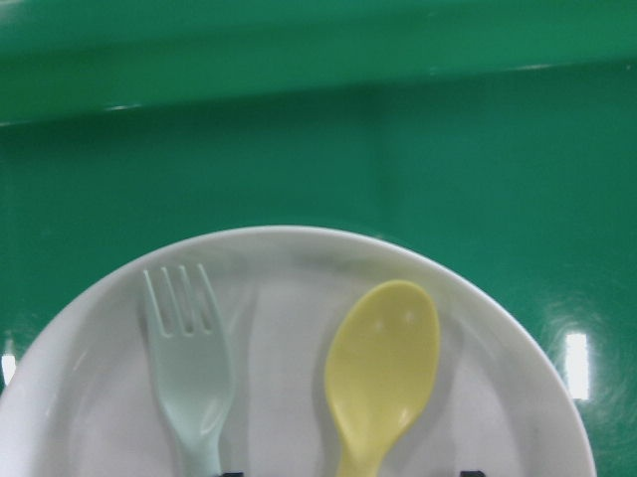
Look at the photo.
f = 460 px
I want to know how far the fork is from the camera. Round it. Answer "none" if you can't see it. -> 6 inches.
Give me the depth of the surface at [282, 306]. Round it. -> 6 inches.
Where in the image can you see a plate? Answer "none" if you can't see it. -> [508, 397]
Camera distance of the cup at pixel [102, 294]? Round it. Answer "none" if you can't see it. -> none
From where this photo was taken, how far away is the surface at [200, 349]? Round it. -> 6 inches.
